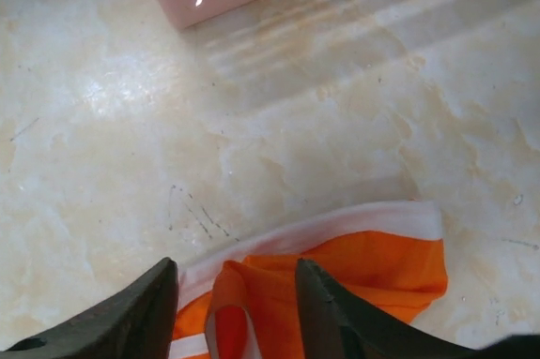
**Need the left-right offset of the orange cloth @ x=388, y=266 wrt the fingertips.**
It's 6.6 cm right.

